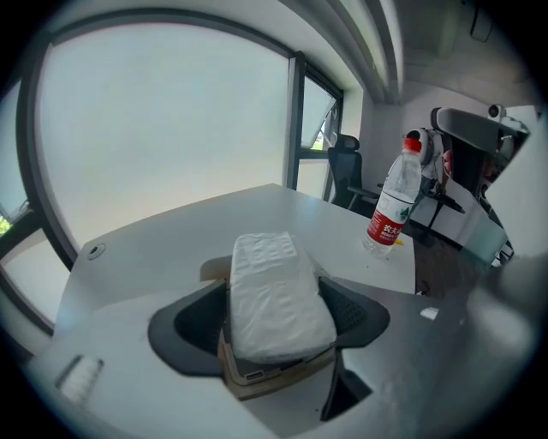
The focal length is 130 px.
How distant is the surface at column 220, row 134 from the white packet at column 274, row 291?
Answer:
35.0 inches
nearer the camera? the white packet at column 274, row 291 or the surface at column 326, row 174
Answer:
the white packet at column 274, row 291
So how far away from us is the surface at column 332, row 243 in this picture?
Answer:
11.9 inches
